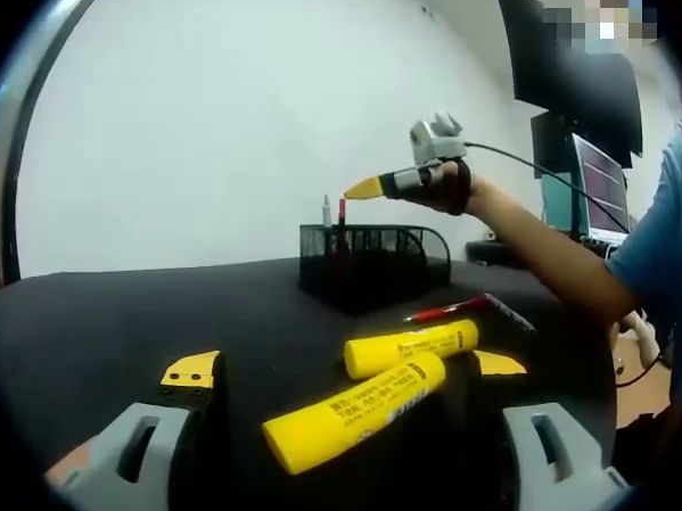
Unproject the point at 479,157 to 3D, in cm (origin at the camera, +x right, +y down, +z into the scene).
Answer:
(83.4, -58.4, 118.6)

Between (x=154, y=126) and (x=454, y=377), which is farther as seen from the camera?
(x=154, y=126)

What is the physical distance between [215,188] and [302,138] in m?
0.280

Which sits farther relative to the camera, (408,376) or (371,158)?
(371,158)

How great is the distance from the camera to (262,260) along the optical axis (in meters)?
0.617

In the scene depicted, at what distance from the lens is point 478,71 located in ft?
3.782

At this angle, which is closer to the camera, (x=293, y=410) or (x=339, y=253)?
(x=293, y=410)

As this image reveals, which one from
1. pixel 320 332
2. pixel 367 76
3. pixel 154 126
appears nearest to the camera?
pixel 320 332

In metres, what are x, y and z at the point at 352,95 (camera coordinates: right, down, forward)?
(0.037, -0.544, 0.686)

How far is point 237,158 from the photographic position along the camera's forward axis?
530 mm

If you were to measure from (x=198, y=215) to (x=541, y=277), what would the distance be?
67.7 centimetres

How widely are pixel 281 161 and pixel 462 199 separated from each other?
47.7 cm

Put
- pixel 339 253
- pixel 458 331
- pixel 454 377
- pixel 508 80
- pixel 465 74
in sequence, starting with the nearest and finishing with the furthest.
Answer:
pixel 454 377 < pixel 458 331 < pixel 339 253 < pixel 465 74 < pixel 508 80

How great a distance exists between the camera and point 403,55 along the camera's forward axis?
78.5 cm

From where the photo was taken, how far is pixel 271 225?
2.020ft

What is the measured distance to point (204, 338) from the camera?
0.627 feet

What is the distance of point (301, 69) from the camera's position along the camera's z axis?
1.870 feet

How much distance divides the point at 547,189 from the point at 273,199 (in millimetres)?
1100

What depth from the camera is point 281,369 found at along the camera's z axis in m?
0.160

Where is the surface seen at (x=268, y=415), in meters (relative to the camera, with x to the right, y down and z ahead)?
(-0.042, 0.091, 0.110)

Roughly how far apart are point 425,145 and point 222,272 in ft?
1.486

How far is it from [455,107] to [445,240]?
74.1cm

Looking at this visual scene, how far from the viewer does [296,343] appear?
8.00 inches
